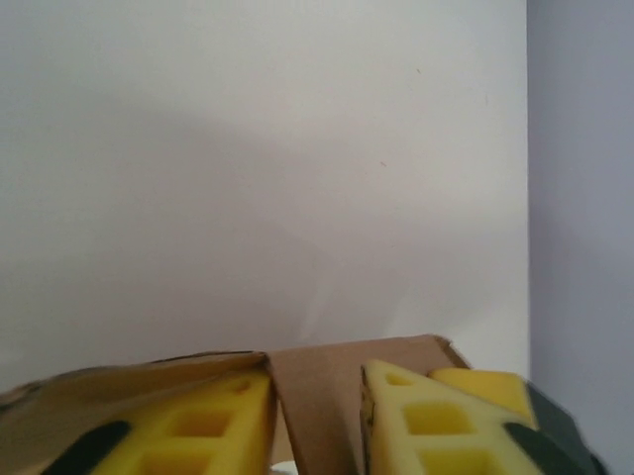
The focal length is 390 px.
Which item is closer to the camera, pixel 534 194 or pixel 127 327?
pixel 127 327

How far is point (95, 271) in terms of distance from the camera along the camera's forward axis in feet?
0.550

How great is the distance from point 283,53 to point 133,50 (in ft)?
0.313

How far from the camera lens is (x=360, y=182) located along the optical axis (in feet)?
0.977

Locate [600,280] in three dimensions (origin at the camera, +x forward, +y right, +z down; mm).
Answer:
(562, 420, 63)

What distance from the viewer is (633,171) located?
0.521m

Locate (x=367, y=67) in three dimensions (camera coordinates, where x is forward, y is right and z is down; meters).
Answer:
(0.301, 0.042, -0.132)

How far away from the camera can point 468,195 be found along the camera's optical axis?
437mm

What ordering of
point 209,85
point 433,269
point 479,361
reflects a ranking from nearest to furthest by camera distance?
point 209,85 → point 433,269 → point 479,361

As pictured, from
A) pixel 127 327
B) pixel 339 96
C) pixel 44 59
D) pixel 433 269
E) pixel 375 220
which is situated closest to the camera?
pixel 44 59

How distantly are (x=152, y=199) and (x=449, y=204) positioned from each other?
0.310 m

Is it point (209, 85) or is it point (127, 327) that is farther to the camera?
point (209, 85)

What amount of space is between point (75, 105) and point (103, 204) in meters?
0.042

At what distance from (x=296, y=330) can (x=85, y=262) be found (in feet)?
0.438

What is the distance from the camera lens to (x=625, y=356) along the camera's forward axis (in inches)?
21.81

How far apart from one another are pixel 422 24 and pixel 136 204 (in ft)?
1.036

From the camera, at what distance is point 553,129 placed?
583mm

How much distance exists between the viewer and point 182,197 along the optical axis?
0.196 meters

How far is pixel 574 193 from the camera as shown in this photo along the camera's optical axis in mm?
573

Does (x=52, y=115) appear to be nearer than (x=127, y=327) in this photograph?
Yes

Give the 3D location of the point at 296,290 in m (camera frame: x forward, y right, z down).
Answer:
(0.253, -0.011, 0.034)

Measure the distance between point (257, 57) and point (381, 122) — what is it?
0.127 meters

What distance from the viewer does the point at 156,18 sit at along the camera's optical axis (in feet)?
0.603
